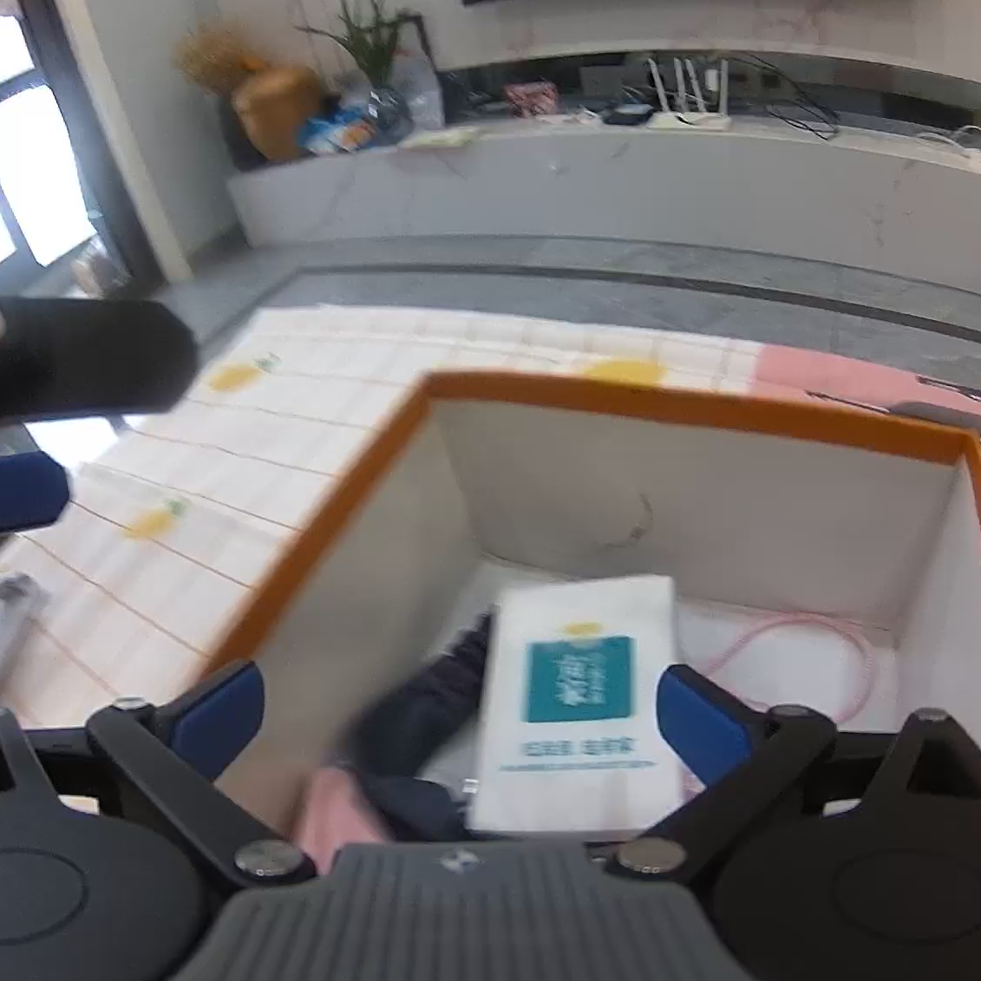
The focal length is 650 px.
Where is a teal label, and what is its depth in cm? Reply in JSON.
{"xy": [581, 680], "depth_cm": 20.8}
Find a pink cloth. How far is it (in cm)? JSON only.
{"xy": [335, 817], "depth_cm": 20.2}
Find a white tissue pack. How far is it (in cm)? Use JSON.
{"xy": [576, 758], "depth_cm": 19.2}
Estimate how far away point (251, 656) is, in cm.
18.4
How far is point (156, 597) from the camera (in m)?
0.359
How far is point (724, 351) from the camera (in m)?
0.392
